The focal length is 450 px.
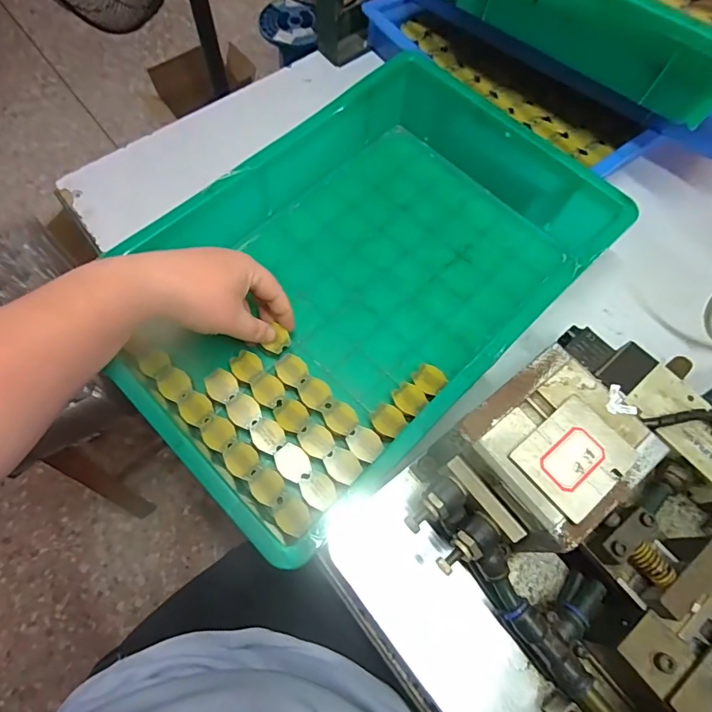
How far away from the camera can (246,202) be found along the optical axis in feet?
1.440

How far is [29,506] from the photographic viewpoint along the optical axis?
1022 mm

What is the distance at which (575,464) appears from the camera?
0.873ft

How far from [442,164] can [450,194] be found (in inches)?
1.66

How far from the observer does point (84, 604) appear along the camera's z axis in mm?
960

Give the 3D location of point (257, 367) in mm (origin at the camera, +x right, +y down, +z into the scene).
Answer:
(-89, 10, 401)

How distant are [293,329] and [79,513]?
922mm

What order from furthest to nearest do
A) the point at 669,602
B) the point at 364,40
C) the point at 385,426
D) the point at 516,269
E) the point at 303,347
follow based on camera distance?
the point at 364,40, the point at 516,269, the point at 303,347, the point at 385,426, the point at 669,602

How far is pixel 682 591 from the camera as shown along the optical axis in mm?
269

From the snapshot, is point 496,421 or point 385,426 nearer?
point 496,421

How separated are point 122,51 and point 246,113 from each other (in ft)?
4.563

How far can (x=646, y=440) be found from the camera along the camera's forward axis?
0.919ft

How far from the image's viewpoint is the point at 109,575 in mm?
975

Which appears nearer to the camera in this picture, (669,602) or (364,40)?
(669,602)

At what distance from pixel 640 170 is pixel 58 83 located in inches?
68.83

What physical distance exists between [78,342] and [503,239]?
417 millimetres

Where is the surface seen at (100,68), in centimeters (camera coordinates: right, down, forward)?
(-87.0, -97.4, 151.3)

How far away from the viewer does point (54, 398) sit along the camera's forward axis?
0.289 m

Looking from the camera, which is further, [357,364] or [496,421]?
[357,364]

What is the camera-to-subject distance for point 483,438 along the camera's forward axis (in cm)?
27.3

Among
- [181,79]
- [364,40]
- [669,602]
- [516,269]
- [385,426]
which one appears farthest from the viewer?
[181,79]

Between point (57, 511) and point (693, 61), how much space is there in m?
1.320

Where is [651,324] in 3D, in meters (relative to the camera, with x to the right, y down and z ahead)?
(0.298, -0.031, 0.478)
